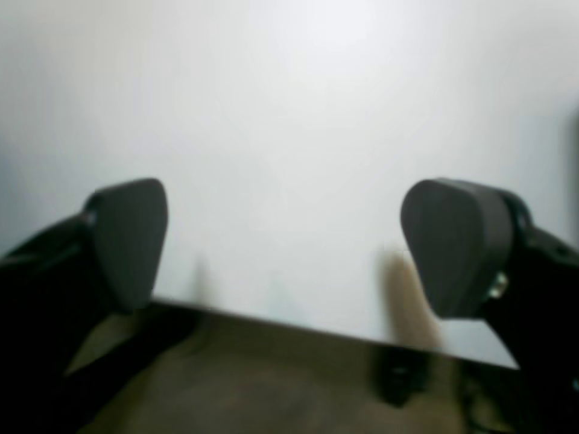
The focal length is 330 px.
the spot at <13, 155> camera distance (millimeters) = 205
the spot at <575, 26> camera distance (millimeters) = 148
the spot at <262, 178> camera distance (millimeters) = 179
the spot at <520, 144> camera distance (millimeters) = 156
the spot at <123, 167> camera distance (millimeters) = 193
the spot at <115, 229> camera distance (millimeters) = 74
3D distance between the spot at <126, 65> and the spot at <520, 144> (millimeters) = 214
the spot at <126, 65> z-depth (millimeters) = 188
